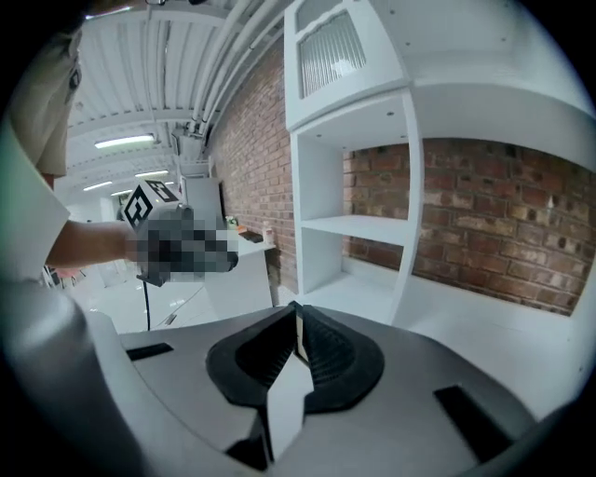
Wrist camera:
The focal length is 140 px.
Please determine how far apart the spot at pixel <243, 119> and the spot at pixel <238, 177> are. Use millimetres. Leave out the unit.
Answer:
630
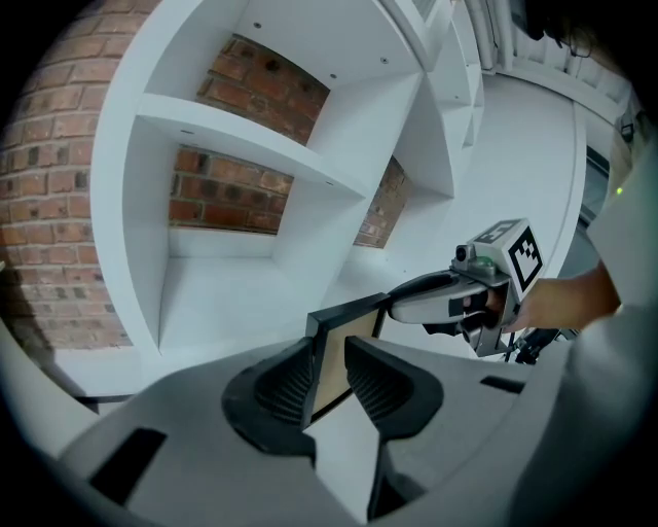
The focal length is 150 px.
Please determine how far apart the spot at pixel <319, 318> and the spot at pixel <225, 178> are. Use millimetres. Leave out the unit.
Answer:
417
